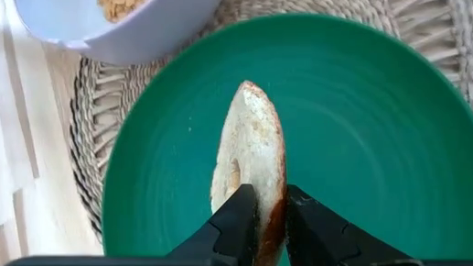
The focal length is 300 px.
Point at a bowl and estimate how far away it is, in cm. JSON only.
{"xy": [58, 7], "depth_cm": 25.8}
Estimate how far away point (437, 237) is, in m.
0.163
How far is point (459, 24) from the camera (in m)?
0.200
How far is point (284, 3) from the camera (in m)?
0.254
